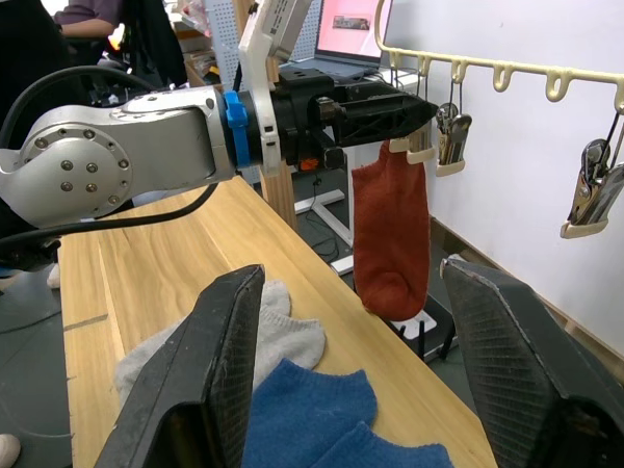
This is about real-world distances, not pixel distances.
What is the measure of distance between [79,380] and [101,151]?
27.3 centimetres

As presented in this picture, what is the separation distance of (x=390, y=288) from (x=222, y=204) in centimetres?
33.1

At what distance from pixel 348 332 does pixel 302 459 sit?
0.133 metres

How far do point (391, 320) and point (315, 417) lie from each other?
12.8 cm

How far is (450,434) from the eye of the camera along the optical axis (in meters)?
0.315

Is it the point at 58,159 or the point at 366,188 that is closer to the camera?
the point at 58,159

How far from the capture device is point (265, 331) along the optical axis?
0.396 m

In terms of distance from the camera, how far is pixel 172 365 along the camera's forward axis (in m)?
0.065

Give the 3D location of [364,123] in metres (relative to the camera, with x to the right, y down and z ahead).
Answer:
(0.033, -0.070, 0.260)

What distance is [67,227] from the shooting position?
0.230 m

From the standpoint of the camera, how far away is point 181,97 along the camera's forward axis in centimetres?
23.9

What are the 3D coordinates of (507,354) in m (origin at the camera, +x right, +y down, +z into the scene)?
(0.034, 0.021, 0.070)

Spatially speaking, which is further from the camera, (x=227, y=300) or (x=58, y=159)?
(x=58, y=159)

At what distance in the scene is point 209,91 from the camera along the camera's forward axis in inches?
9.48

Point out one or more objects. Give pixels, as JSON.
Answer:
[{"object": "laptop", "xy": [351, 26]}, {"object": "person", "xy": [81, 16]}]

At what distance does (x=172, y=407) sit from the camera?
5.9 cm

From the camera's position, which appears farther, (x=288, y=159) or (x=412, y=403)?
(x=412, y=403)

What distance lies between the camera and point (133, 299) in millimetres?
476
